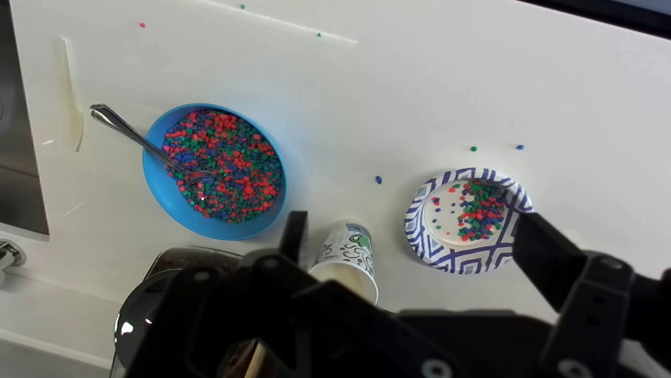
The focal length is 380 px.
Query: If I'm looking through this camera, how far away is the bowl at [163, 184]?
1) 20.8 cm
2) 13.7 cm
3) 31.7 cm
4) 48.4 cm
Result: 4
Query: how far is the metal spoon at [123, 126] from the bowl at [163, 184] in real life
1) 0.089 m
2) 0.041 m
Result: 1
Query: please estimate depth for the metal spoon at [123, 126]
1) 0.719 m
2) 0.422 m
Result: 2
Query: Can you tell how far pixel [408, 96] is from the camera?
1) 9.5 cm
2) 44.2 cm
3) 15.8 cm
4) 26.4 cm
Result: 2
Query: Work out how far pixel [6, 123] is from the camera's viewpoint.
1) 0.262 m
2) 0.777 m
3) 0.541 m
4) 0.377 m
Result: 3
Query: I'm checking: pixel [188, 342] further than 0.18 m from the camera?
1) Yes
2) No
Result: 2
